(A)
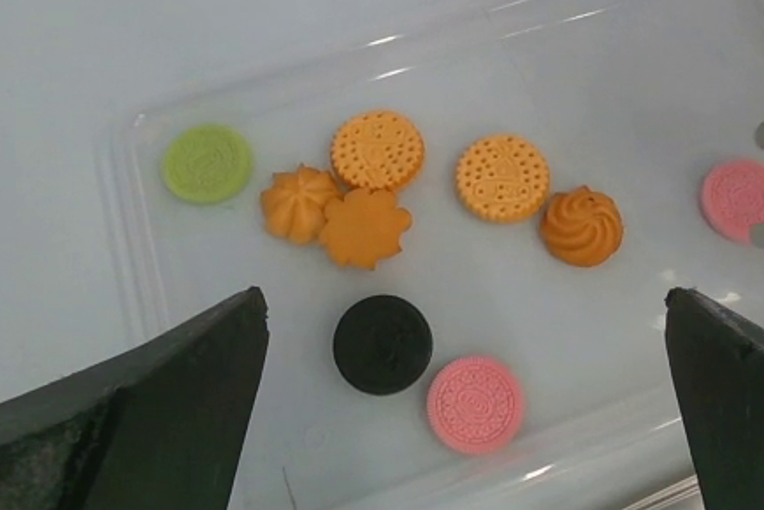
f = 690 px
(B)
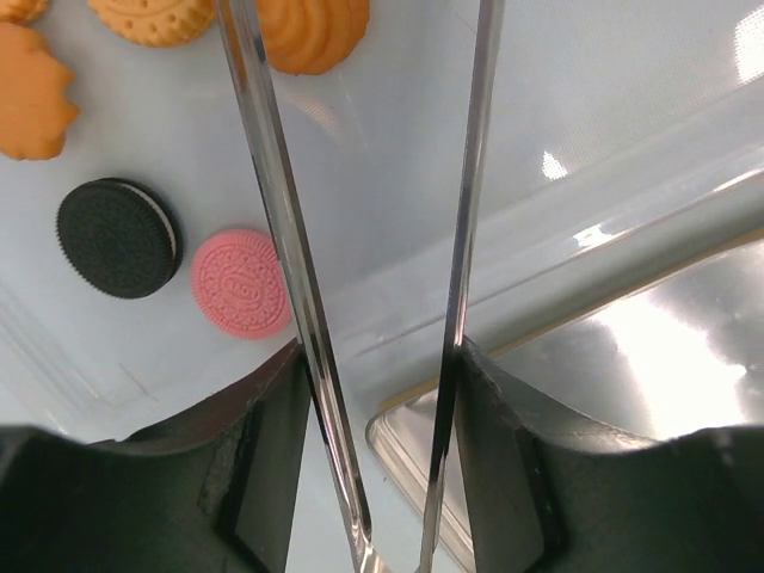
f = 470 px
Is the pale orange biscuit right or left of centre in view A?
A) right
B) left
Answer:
A
